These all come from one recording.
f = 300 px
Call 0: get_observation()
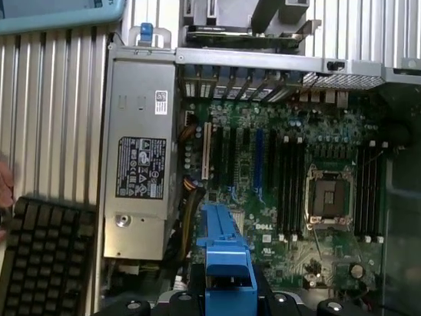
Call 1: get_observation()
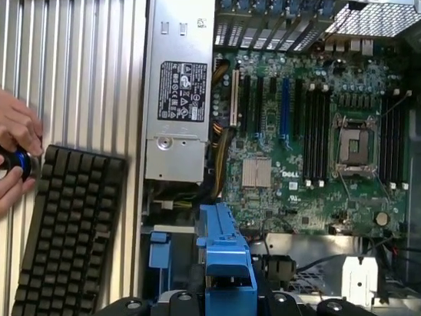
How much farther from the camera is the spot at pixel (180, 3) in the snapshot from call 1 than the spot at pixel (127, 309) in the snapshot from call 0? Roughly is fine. 24 cm
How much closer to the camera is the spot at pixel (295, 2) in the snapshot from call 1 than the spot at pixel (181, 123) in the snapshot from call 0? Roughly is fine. 10 cm
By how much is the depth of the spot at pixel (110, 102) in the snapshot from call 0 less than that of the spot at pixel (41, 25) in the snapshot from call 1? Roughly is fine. 17 cm
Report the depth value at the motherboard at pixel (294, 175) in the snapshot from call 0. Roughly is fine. about 48 cm
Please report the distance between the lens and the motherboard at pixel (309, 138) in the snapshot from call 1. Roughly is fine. about 49 cm
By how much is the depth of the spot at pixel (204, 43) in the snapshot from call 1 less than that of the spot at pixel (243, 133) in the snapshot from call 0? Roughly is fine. 14 cm
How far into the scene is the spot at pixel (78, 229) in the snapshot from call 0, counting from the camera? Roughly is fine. about 45 cm
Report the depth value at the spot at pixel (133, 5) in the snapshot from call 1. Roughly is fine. about 49 cm
